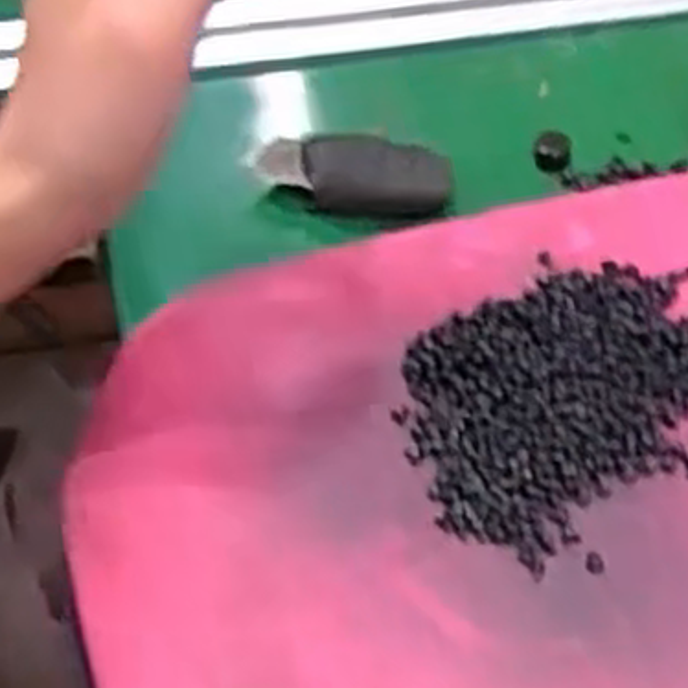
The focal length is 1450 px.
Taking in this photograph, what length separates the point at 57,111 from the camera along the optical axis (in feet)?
1.324

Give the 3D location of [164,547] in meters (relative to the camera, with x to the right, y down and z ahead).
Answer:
(-0.055, 0.062, 0.445)

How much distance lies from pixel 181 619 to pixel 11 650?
64.2 cm

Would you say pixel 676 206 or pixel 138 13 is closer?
pixel 138 13

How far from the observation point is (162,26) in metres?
0.393

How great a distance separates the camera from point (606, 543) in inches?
17.43

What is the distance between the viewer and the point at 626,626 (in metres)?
0.426

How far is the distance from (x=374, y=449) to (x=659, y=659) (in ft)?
0.364

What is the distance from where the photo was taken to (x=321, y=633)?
0.422 metres

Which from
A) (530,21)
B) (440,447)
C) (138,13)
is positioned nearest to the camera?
(138,13)

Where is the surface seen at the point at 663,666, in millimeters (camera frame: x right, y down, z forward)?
(93, 94, 416)

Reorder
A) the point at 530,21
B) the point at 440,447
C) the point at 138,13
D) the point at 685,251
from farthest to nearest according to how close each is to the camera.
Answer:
the point at 530,21 > the point at 685,251 > the point at 440,447 > the point at 138,13

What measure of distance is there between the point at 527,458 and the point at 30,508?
0.598 meters

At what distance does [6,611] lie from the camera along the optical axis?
1006 mm

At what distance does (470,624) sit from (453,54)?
0.853ft

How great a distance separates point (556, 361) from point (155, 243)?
0.496ft

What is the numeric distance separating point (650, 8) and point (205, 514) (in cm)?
31.6

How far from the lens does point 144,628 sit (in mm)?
427

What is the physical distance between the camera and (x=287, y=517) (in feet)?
1.467

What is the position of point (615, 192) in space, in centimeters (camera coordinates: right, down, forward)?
(10.0, -5.6, 53.4)

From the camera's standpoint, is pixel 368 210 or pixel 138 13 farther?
pixel 368 210

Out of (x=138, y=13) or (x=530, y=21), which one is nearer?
(x=138, y=13)

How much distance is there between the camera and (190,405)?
0.477 m
